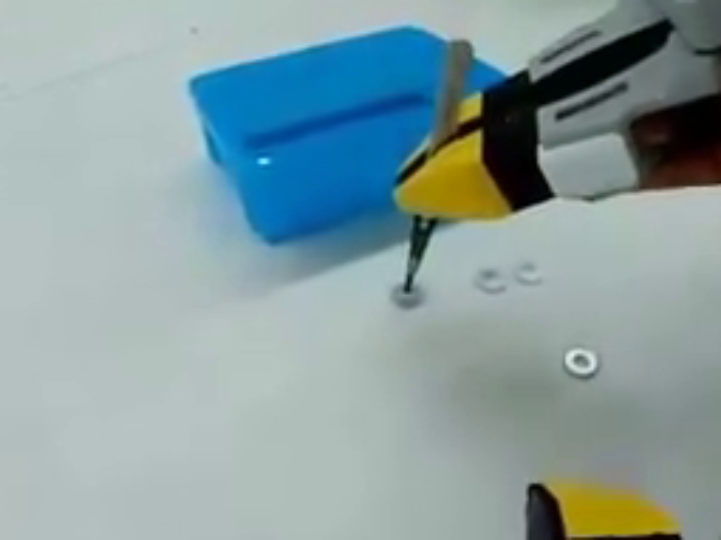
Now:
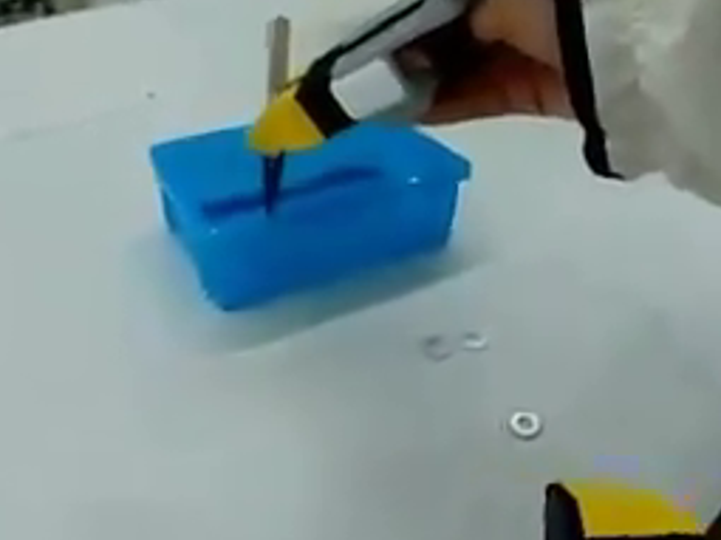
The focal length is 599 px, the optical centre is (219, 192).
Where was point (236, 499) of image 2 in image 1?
[279, 442]
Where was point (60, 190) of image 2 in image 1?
[103, 130]
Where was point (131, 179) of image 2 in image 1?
[173, 115]
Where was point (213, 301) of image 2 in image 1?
[258, 234]
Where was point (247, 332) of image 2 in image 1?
[292, 265]
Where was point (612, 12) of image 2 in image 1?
moved
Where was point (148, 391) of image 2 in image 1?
[191, 331]
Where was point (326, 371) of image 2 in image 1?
[375, 306]
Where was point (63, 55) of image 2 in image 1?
out of view
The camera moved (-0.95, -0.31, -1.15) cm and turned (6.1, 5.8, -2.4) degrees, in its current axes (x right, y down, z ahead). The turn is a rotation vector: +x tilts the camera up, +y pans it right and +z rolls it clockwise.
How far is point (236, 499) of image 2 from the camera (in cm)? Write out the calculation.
In image 1: (279, 442)
Lens distortion: too large to triangulate
Depth ~ 21.3 cm
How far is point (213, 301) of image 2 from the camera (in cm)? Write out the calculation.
In image 1: (258, 234)
Lens distortion: small
With the camera's turn undone = (258, 234) rotated by (-6.1, -5.8, 2.4) degrees = (194, 299)
Shift in x = 194 - 213 = -19 px
Pixels from centre = 194 - 219 = -25 px
Depth = (focal length * move right - pixels from centre * move ahead) / shift = (599 * (-0.95) - (-25) * (-1.15)) / (-19) = (-569.05 - 28.75) / (-19) = -597.8 / (-19) = 31.5 cm
